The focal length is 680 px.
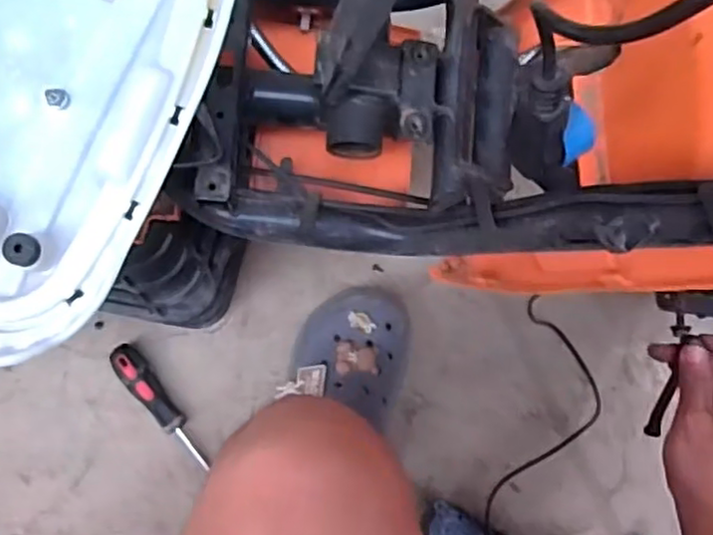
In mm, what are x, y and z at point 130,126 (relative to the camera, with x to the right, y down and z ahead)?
(-139, -87, 405)

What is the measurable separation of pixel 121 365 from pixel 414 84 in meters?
0.43

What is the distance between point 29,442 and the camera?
0.69 meters

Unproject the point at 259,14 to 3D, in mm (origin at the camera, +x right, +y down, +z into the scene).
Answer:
(-82, -209, 549)

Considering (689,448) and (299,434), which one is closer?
(299,434)

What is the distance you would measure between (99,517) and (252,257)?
313mm

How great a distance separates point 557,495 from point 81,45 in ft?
1.98

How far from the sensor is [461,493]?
71.1cm

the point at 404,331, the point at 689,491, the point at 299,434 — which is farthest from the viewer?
the point at 404,331

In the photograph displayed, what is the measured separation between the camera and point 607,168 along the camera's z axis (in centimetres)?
49.4

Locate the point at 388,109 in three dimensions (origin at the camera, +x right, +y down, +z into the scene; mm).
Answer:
(20, -105, 450)

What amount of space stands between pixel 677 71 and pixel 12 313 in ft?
1.39

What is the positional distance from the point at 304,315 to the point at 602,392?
0.33 meters

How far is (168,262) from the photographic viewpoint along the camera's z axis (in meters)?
0.56

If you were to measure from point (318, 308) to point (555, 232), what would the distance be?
1.256 feet

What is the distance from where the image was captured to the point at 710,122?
37.9cm

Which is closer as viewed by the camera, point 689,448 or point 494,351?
point 689,448

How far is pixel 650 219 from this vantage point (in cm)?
34.0

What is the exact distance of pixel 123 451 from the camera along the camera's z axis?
0.70 meters

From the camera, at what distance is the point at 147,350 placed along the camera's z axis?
721 mm

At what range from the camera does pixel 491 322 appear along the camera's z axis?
0.75 meters

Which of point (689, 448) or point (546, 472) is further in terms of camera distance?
point (546, 472)

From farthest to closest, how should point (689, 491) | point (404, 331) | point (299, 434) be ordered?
1. point (404, 331)
2. point (689, 491)
3. point (299, 434)
